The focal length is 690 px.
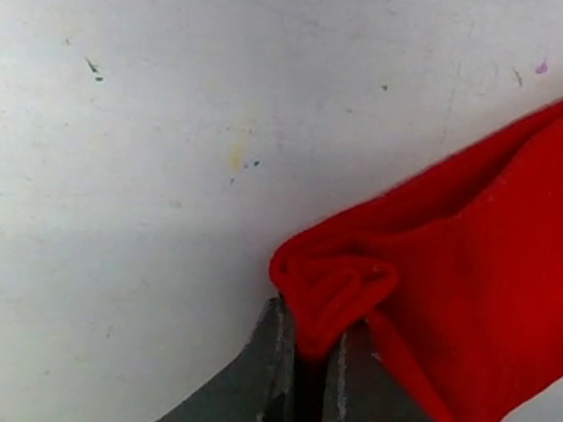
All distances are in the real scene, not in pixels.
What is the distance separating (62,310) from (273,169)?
52 millimetres

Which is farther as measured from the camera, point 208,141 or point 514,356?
point 514,356

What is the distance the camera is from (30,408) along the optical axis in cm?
15.0

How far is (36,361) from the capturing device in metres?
0.147

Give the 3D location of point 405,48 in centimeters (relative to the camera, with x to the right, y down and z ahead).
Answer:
(2.7, -3.5, 14.6)

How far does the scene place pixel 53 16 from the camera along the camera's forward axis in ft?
0.410

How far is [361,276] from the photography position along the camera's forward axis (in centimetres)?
14.7

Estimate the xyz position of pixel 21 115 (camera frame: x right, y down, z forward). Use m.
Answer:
(-0.046, -0.017, 0.129)

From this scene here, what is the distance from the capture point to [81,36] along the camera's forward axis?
5.02 inches

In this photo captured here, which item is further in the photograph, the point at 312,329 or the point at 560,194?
the point at 560,194

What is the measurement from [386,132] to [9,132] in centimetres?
7.5

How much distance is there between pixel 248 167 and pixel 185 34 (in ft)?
0.097

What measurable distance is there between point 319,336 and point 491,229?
0.206ft

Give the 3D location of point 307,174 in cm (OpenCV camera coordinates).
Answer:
(0.6, -0.8, 15.0)

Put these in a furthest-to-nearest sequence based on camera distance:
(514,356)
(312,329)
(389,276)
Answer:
1. (514,356)
2. (389,276)
3. (312,329)

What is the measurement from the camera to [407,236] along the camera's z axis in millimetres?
154

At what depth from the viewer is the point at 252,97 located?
14.0 centimetres

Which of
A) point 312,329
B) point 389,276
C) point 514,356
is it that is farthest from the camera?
point 514,356

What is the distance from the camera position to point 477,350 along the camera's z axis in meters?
0.169

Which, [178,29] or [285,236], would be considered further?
[285,236]

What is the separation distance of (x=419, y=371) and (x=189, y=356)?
0.056 metres

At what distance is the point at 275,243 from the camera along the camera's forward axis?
153mm

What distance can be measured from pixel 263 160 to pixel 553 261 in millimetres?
81
